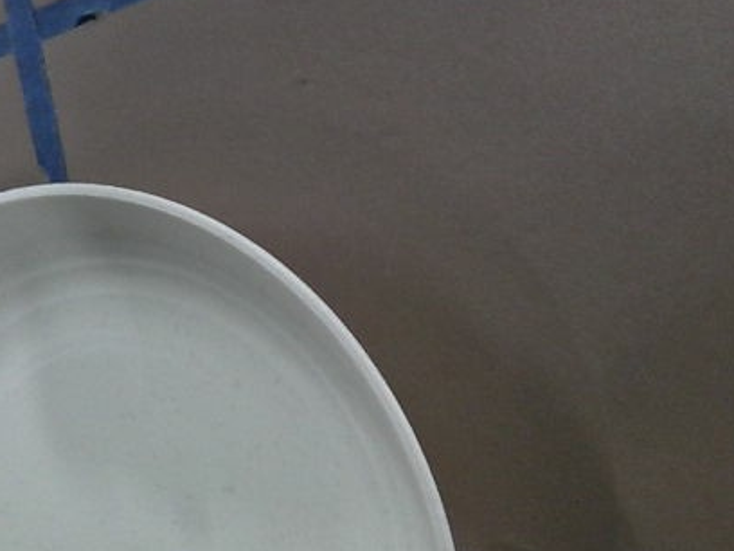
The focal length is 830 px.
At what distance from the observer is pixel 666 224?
0.189m

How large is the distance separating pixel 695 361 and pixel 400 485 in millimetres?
71

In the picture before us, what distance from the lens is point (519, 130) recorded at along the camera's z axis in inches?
7.79

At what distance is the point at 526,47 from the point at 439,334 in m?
0.071

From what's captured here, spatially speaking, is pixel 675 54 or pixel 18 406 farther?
pixel 18 406

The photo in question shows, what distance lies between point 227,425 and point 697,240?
121 mm

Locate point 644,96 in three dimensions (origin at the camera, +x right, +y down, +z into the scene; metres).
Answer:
(0.062, -0.040, 0.190)

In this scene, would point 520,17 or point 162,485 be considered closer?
point 520,17

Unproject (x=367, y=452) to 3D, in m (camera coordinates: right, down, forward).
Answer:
(0.000, 0.042, 0.200)

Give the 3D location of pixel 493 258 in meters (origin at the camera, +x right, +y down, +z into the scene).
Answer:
(0.030, -0.004, 0.200)

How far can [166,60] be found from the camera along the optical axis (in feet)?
0.734

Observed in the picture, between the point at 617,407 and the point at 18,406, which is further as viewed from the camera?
the point at 18,406

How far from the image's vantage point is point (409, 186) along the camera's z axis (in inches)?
8.08

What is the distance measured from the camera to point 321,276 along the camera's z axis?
21.2 centimetres

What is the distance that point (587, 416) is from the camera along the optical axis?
7.65 inches

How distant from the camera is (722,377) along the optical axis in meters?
0.186

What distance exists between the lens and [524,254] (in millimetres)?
198

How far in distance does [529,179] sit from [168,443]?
0.380ft

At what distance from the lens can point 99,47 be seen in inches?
9.04
